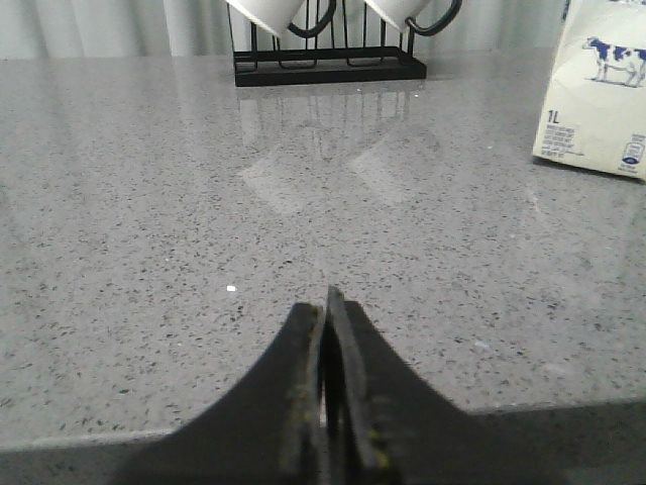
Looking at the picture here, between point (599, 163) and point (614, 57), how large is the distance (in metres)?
0.07

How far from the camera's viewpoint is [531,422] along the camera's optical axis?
17.4cm

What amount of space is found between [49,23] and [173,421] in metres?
0.71

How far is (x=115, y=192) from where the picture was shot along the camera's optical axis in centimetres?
33.0

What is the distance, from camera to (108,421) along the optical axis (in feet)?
0.56

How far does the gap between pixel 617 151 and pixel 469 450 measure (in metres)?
0.33

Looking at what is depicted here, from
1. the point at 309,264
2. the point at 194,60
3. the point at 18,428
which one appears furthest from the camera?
the point at 194,60

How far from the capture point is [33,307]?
225 millimetres

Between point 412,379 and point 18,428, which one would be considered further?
point 18,428

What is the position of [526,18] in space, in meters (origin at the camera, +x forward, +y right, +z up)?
(0.770, 0.312, 0.310)

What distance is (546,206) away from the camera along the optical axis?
0.997 ft

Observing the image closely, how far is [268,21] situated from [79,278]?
35.6cm

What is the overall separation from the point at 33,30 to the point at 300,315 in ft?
2.51

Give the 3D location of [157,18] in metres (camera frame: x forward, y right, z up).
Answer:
(0.712, -0.237, 0.287)

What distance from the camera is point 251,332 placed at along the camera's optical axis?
208 millimetres

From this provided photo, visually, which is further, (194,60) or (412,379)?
(194,60)

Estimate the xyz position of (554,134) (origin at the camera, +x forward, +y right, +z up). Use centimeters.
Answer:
(34.6, 16.0, 5.9)

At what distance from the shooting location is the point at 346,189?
331mm

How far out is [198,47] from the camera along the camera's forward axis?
28.54 inches

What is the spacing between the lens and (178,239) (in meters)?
0.28

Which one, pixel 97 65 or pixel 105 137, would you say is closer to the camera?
pixel 105 137

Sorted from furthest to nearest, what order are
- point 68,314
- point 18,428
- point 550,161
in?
point 550,161 → point 68,314 → point 18,428

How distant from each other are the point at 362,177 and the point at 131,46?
0.53 m
